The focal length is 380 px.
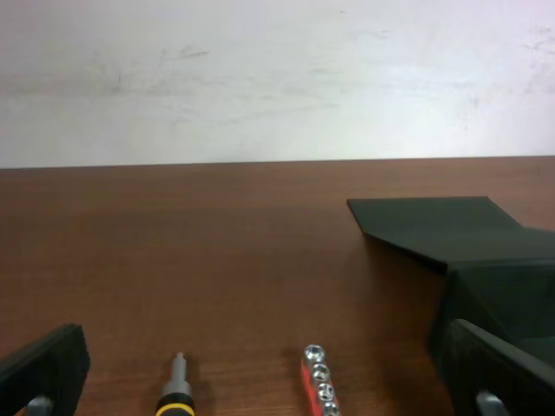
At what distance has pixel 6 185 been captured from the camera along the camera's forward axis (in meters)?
0.56

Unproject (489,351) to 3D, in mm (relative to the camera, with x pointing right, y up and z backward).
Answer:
(43, -30, -78)

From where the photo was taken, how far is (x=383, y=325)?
1.107 feet

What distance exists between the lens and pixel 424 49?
594mm

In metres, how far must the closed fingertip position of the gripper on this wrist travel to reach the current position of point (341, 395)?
0.21

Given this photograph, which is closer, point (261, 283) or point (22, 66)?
point (261, 283)

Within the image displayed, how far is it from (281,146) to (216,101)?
13.2 centimetres

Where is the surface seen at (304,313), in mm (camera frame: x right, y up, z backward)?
(25, -97, -347)

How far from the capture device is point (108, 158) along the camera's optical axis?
2.052 feet

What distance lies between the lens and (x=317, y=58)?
58.4cm

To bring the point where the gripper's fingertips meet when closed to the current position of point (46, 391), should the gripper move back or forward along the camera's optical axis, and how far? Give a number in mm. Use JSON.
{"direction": "back", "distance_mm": 17}

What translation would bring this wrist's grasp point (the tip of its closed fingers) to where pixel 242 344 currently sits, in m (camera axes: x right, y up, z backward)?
(-0.026, -0.081, -0.218)

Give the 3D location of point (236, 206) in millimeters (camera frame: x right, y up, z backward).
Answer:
(-57, 3, -518)

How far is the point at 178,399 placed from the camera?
0.24 metres

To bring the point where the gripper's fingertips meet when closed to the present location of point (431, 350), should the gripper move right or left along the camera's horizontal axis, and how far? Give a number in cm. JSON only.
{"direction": "right", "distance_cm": 13.0}

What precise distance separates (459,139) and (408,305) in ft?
1.41

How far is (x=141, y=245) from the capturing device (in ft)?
1.42

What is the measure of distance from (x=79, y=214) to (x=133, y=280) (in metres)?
0.17

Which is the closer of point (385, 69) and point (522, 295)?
point (522, 295)

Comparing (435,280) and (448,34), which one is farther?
(448,34)

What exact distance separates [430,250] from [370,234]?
118 mm

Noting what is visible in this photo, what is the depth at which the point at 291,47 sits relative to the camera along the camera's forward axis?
57.3cm

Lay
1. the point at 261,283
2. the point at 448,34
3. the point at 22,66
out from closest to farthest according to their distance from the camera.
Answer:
the point at 261,283
the point at 22,66
the point at 448,34

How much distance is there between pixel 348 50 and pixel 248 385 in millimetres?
502

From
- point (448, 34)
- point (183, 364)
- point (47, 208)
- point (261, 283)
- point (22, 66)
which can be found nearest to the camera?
point (183, 364)

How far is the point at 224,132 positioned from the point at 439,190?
0.35 meters

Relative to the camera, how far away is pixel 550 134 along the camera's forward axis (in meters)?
0.69
